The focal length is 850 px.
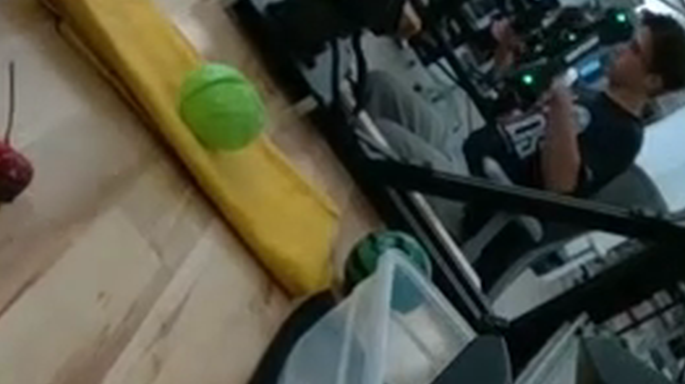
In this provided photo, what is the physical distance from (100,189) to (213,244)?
0.270ft

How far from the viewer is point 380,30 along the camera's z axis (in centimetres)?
77.3

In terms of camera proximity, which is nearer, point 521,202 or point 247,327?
point 247,327

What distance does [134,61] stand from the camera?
0.487m

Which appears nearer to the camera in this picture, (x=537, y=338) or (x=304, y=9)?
(x=304, y=9)

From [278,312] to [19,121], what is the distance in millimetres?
183

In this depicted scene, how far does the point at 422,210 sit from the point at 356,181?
0.097m

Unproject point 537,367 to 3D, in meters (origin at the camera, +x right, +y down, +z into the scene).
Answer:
(0.193, 0.173, 0.814)

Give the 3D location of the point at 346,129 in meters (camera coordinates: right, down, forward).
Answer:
(0.007, -0.056, 0.779)

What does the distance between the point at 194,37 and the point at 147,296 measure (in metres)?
0.276

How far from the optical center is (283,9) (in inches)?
30.04

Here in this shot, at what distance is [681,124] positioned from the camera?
174.25 inches

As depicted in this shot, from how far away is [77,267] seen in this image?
372mm

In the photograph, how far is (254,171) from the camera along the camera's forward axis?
22.08 inches

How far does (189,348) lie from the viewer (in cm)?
40.8

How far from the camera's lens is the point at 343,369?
14.02 inches

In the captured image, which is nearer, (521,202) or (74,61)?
(74,61)
